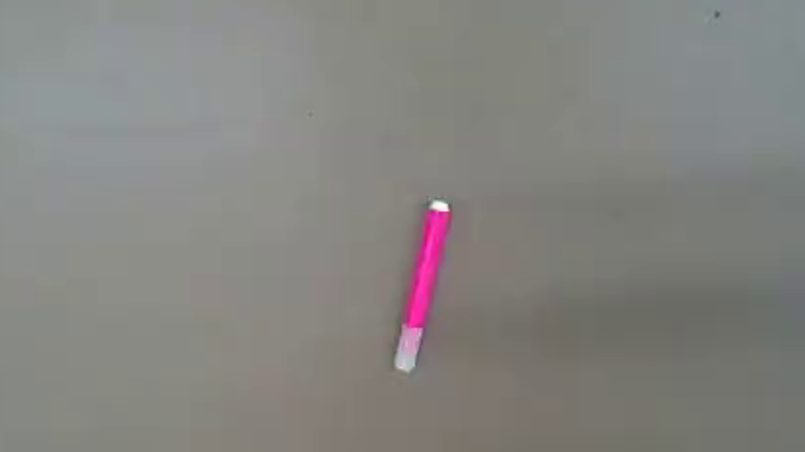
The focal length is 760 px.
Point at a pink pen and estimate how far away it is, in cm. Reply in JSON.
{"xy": [437, 210], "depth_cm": 55.6}
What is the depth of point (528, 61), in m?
0.54
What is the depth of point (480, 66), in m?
0.55
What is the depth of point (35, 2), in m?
0.55
